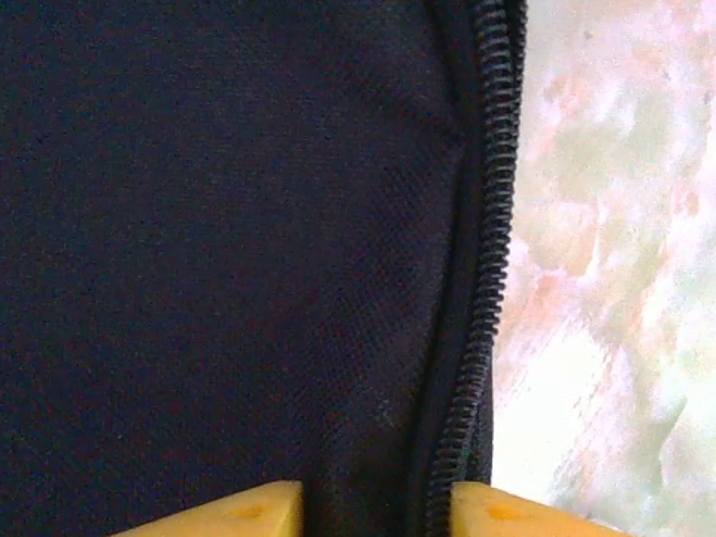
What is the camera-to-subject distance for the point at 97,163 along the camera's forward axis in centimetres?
12.9

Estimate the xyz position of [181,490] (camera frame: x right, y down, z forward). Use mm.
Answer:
(-38, 47, 124)

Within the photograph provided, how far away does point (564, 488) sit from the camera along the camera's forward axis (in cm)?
16.7

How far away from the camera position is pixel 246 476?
0.394 ft

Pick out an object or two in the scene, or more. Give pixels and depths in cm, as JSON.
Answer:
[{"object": "zip", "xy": [487, 231], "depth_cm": 10.6}]

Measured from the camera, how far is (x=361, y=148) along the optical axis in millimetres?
129

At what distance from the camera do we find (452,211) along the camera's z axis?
0.114 metres

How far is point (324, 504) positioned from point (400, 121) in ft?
0.258

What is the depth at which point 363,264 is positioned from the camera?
121 millimetres

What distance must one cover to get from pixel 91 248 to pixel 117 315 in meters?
0.016

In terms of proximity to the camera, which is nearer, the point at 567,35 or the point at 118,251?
the point at 118,251

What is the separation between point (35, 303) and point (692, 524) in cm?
19.4

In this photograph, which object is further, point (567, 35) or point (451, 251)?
point (567, 35)

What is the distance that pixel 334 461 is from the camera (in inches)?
4.27

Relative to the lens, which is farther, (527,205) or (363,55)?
(527,205)

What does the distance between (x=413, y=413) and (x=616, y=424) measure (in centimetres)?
9.4

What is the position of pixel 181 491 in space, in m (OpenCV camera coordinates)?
(-0.038, 0.048, 0.124)

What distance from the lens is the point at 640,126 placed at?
16.5cm
